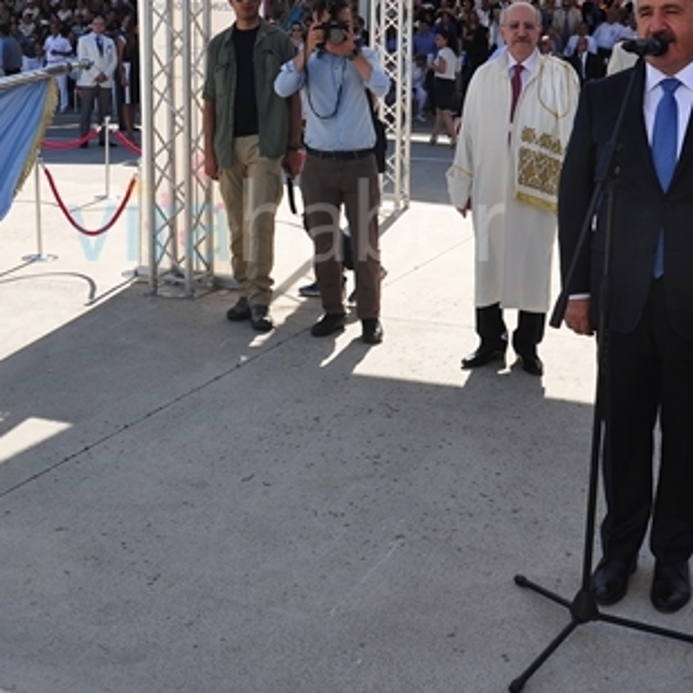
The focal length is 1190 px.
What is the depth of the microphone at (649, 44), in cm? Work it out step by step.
Edges: (622, 49), (672, 38)
True span parallel to the image plane ≈ 14.1 cm
Span in the image = √((672 - 622)² + (49 - 38)²) = 51 px
Distance = focal length × true span / span in the image = 1190 × 14.1 / 51 = 329.0 cm
